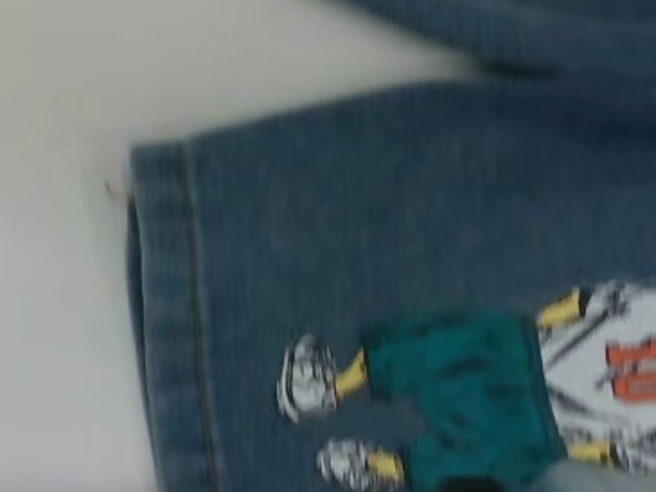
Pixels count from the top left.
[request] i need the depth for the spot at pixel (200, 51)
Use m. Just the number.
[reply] 0.326
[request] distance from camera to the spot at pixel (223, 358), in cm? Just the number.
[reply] 28.6
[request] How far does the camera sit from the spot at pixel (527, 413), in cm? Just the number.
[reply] 28.8
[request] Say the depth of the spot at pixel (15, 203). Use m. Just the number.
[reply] 0.305
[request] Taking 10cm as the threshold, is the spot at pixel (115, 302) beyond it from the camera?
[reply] yes
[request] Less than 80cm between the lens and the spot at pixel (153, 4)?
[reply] yes
